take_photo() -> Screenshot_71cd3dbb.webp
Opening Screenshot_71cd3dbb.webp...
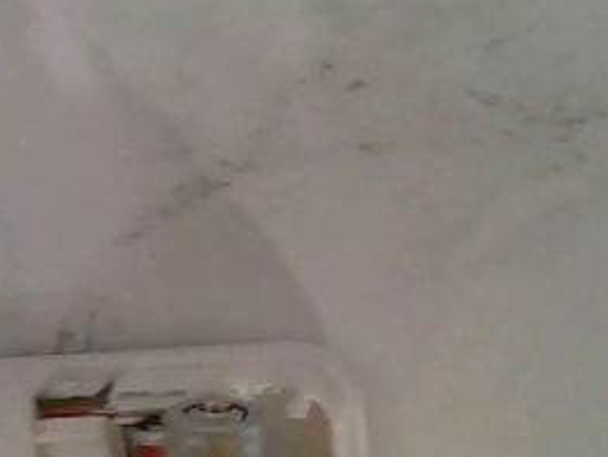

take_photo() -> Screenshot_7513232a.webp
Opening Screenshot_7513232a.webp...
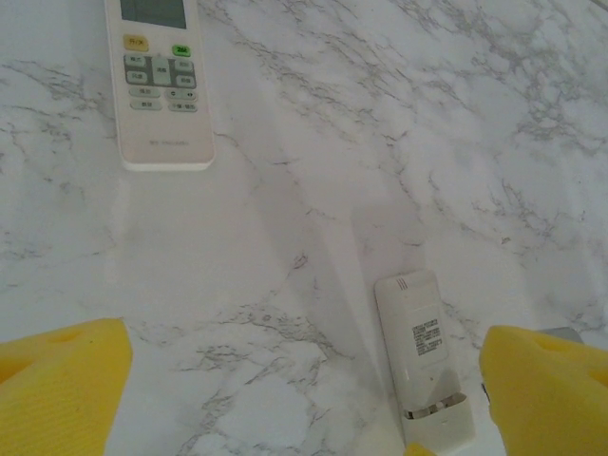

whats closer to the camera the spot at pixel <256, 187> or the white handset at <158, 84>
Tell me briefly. The closer one is the white handset at <158, 84>.
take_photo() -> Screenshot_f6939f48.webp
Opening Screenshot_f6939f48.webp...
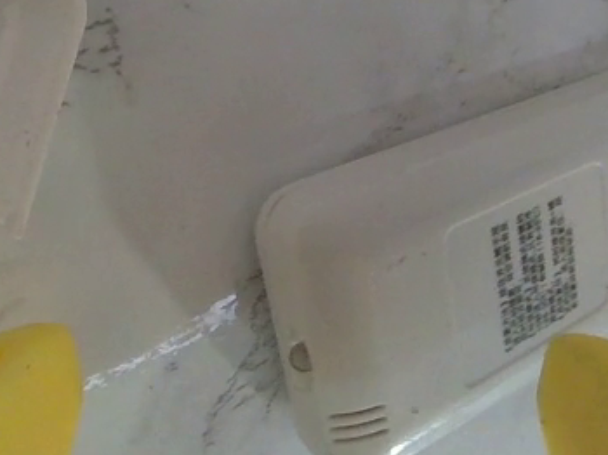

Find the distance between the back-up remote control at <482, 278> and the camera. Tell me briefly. The back-up remote control at <482, 278> sits about 4.8 in away.
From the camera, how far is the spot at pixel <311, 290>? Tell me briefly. The depth is 4.3 in.
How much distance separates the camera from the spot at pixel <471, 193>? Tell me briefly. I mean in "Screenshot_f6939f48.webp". I'd say 4.7 in.
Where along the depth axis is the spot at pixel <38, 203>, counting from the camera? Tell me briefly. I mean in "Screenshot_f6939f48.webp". Around 3.9 in.
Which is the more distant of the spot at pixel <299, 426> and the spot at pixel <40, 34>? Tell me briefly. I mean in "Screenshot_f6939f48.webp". The more distant is the spot at pixel <299, 426>.
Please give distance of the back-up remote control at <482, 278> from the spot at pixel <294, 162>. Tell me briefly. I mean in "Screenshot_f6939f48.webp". Roughly 1.5 in.
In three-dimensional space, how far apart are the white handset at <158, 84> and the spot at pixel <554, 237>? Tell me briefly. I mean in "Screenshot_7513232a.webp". roughly 16.3 in
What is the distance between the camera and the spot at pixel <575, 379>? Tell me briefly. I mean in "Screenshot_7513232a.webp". Around 2.6 in.
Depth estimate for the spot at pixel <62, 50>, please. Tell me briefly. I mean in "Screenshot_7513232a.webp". Depth: 8.5 in.
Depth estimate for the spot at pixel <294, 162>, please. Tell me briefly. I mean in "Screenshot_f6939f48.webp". Approximately 4.7 in.
